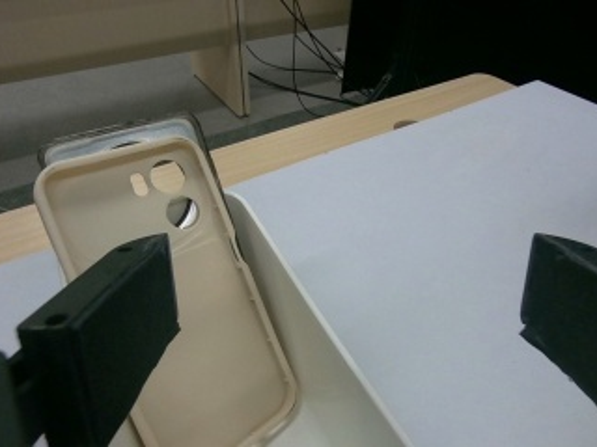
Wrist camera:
### Give the range difference of the surface at x=30, y=49 relative to the surface at x=153, y=421. (in millimeters)
1106 millimeters.

### Give me the direct distance from the surface at x=387, y=423 to the surface at x=153, y=421. (in millimeters)
Around 131 millimeters.

### More than 1000 millimeters between the camera and the surface at x=62, y=116?
yep

